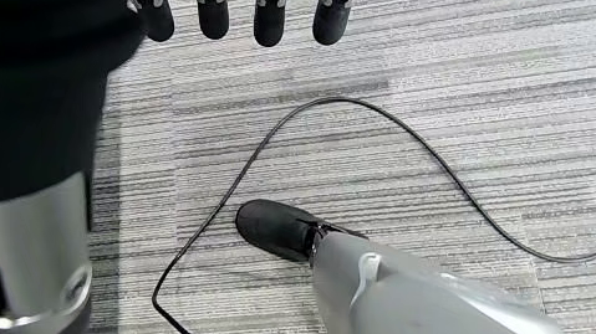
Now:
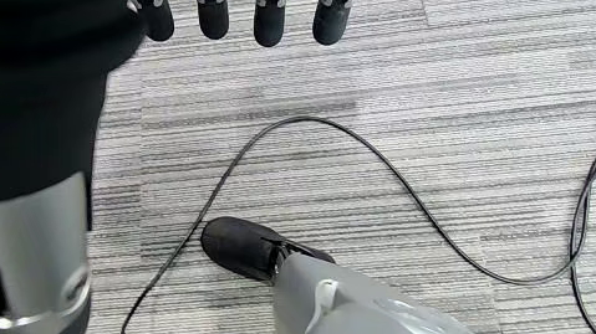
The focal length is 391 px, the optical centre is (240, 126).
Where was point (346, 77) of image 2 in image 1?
[378, 56]
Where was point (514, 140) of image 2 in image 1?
[557, 115]
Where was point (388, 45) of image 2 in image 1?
[422, 21]
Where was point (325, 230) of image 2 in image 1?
[360, 211]
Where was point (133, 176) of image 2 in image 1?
[167, 161]
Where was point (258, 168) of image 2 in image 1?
[289, 150]
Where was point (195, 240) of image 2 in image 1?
[230, 222]
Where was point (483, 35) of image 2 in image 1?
[522, 7]
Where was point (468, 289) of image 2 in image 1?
[510, 268]
